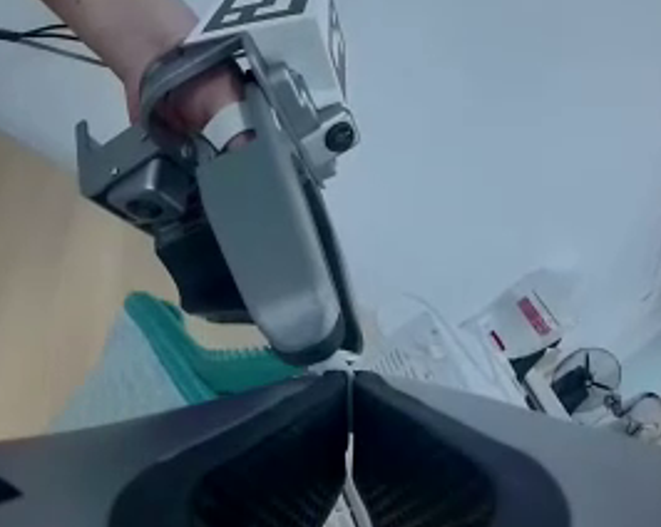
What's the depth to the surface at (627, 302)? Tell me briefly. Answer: Around 298.0 centimeters.
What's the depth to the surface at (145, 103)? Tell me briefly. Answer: Around 15.0 centimeters.
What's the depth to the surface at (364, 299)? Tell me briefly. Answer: Around 131.6 centimeters.
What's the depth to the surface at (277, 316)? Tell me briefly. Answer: Around 12.2 centimeters.
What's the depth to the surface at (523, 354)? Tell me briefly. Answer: Around 161.5 centimeters.
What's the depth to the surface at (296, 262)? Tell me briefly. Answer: Around 12.3 centimeters.
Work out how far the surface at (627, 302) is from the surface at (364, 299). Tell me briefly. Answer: ~313.0 centimeters
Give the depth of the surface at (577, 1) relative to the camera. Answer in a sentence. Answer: I'd estimate 65.9 centimeters.
